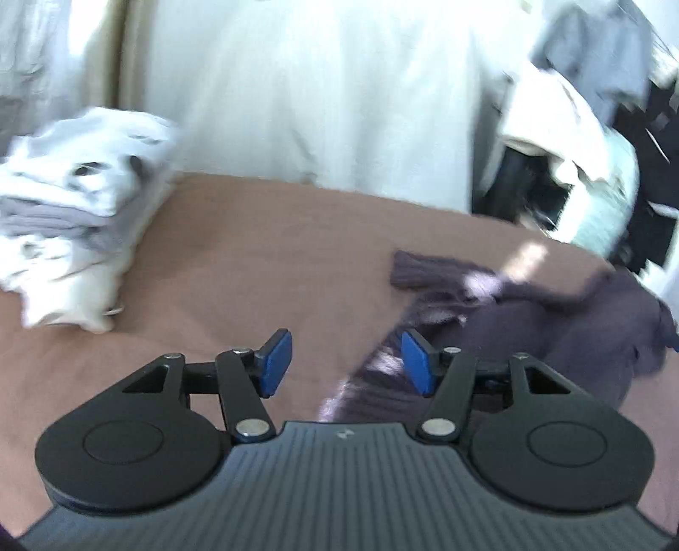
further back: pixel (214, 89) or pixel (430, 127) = pixel (430, 127)
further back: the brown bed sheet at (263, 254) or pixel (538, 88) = pixel (538, 88)
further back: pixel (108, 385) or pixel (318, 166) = pixel (318, 166)
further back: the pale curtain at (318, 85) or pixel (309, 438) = the pale curtain at (318, 85)
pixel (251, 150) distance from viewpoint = 74.8 cm
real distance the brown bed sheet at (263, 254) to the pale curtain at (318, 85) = 50.2 cm
